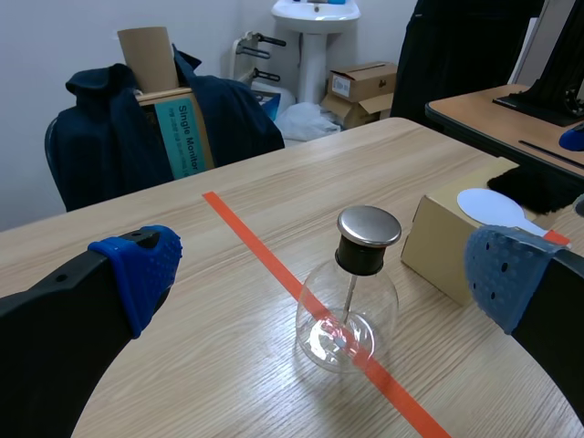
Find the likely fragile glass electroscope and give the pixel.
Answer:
(349, 302)

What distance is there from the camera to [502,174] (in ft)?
1.43

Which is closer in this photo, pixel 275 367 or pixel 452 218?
pixel 275 367

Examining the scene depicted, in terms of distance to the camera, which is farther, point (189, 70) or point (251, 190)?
point (189, 70)

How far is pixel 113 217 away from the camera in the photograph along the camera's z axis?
50.5cm

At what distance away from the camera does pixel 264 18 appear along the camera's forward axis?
2333mm

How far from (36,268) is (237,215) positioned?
25.4 centimetres

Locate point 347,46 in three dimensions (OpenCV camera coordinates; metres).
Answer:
(0.353, -1.219, 2.409)

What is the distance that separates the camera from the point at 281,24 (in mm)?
2377

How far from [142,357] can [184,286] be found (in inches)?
3.61

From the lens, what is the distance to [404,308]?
0.40m

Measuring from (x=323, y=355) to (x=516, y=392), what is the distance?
0.18m

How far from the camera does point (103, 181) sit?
593 millimetres

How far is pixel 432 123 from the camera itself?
0.94 m

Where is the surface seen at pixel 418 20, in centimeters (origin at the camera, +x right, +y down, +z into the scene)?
(37.5, -62.7, 108.0)

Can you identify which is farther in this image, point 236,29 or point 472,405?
point 236,29

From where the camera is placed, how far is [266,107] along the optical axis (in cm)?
229.0

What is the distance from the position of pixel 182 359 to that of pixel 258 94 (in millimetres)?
2223
